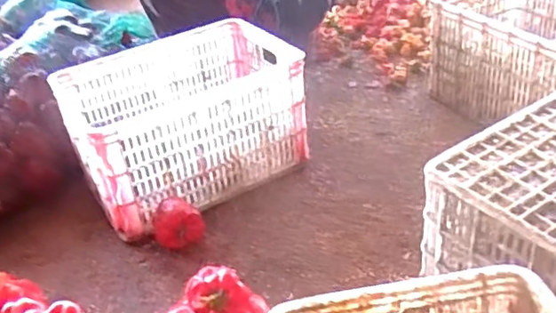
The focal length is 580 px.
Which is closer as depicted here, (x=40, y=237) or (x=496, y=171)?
(x=496, y=171)

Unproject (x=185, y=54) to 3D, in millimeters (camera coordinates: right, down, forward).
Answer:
(-249, -273, 1568)

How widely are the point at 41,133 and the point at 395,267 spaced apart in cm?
94.6

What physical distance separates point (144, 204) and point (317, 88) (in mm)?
892

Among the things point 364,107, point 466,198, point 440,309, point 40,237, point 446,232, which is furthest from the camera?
point 364,107

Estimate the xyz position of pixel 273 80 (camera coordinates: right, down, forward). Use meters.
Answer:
(-0.011, -0.172, 1.320)

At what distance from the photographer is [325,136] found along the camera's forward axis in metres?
1.570

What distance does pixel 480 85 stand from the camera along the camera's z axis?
150.6 centimetres

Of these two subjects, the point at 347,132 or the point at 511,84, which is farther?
the point at 347,132

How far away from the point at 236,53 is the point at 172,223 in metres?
0.573

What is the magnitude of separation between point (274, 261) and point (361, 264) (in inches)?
7.05

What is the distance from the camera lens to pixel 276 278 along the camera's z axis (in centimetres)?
116.3

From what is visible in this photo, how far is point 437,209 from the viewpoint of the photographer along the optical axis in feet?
3.117

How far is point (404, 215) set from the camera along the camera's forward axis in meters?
1.291

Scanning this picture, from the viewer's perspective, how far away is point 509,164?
922 millimetres

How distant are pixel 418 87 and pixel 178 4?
0.812 metres

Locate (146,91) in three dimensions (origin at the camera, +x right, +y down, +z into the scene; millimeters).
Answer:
(-346, -171, 1531)

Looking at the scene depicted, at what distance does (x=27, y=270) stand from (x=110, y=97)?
47.0 centimetres

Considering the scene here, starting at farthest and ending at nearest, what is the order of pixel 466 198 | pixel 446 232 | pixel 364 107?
1. pixel 364 107
2. pixel 446 232
3. pixel 466 198

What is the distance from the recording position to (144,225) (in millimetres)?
1286

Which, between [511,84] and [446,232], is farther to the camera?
[511,84]

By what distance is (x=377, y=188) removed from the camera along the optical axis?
1.389m

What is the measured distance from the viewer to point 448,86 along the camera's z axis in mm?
1628
